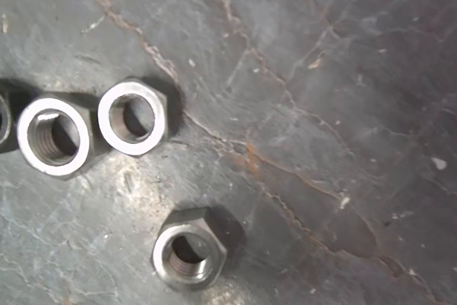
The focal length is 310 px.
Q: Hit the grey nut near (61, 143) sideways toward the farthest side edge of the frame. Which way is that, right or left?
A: right
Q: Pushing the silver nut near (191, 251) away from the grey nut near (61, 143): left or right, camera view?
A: right
